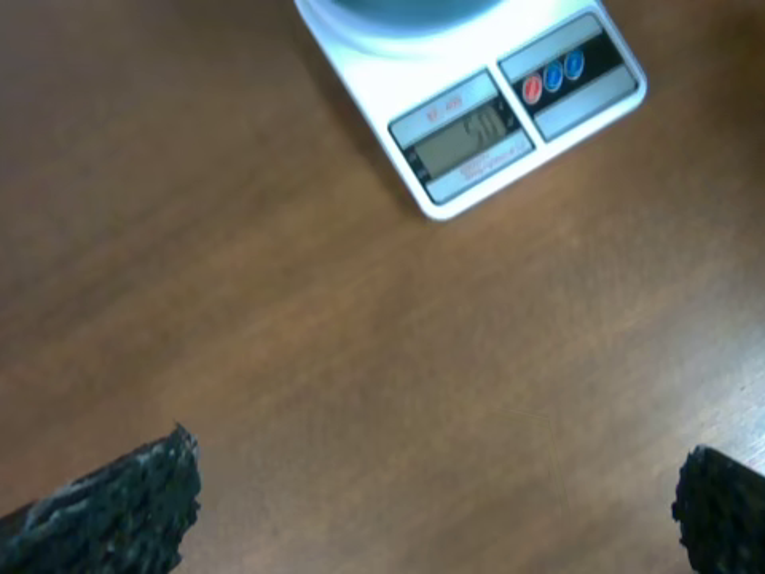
**Move the end effector until it points at the scale near <486, 80> — how far in each direction, sideways and vertical?**
2.3 centimeters to the right and 4.9 centimeters up

